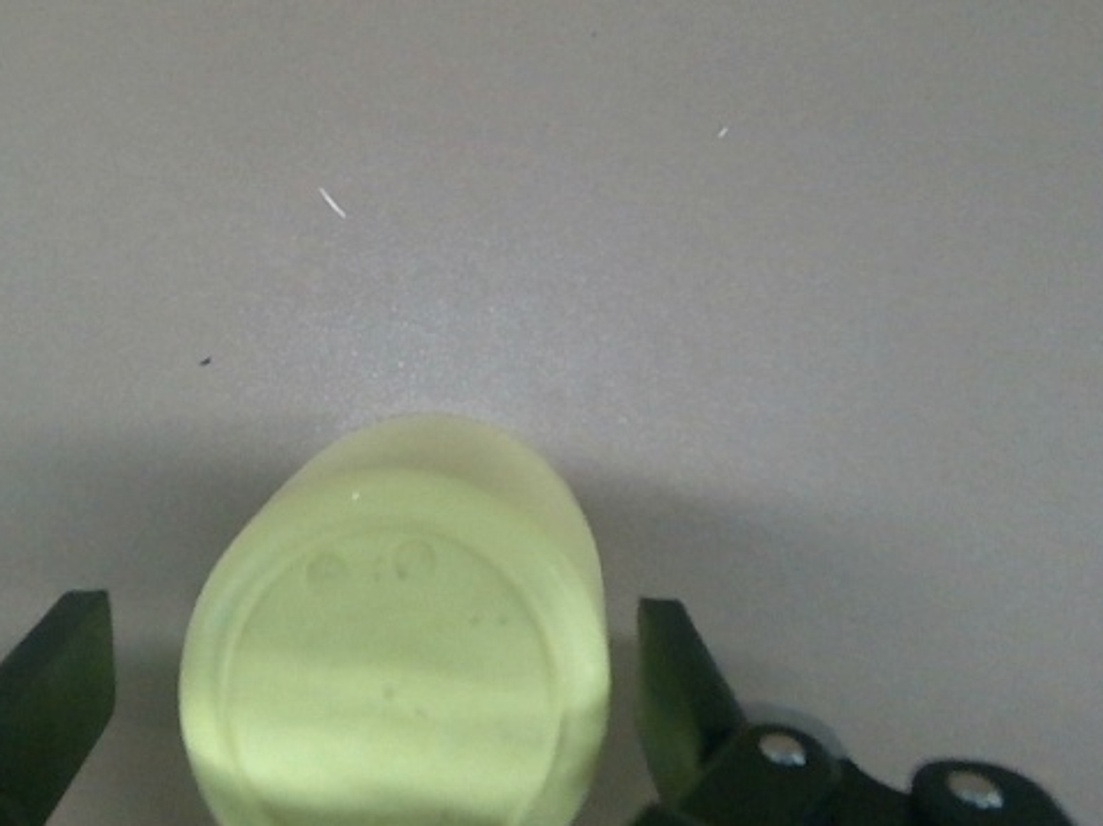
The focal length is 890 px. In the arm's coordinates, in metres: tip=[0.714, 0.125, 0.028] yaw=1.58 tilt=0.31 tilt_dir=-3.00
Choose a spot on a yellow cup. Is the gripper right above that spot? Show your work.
Yellow cup: at (397, 672)
Going straight down, the gripper lands at: (382, 622)
Offset right in the image ≈ 0.007 m
Offset up in the image ≈ 0.002 m
Image right, in the arm's axes = (cos(yaw), sin(yaw)) = (cos(1.58), sin(1.58)) = (-0.009, 1.000)
Image up, in the arm's axes = (-sin(yaw), cos(yaw)) = (-1.000, -0.009)
Move = offset right * image right + offset up * image up = 0.007 * (-0.009, 1.000) + 0.002 * (-1.000, -0.009) = (-0.002, 0.007) m
Target = tip + move = (0.714, 0.125) + (-0.002, 0.007) = (0.712, 0.132) m
Distance to move = sqrt((-0.002)^2 + 0.007^2) = 0.007 m
Lined up (within 0.02 m)? 0.007 < 0.02, so yes
